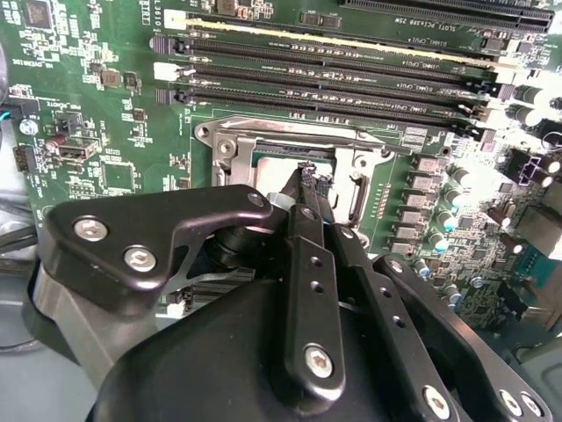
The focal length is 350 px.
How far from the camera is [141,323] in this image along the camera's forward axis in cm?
7.2

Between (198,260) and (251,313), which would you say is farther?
(198,260)

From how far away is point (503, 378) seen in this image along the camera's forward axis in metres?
0.086

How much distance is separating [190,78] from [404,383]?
14.5 cm

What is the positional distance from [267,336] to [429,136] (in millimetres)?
145

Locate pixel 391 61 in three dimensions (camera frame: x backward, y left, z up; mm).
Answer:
(-159, -51, 67)

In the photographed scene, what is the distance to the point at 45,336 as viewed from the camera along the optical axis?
0.080 metres

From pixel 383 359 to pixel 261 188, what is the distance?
0.118 m

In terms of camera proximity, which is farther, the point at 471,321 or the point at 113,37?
the point at 471,321

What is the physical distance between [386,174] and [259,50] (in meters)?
0.091

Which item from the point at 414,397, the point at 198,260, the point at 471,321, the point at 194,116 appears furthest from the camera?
the point at 471,321

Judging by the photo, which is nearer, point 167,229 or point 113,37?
point 167,229

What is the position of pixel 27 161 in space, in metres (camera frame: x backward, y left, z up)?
(-0.175, 0.128, 0.024)

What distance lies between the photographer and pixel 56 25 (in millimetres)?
153

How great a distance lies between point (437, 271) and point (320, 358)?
17.7 cm

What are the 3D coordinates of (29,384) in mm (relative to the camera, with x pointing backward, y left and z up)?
(-173, 126, -88)

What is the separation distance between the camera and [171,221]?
8.8 centimetres

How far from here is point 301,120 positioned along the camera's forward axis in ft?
0.570

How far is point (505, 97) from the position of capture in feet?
0.497

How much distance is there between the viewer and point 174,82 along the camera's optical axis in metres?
0.162

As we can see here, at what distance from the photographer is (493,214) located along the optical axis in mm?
196

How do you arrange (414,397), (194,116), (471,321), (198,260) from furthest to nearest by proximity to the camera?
(471,321) > (194,116) > (198,260) > (414,397)
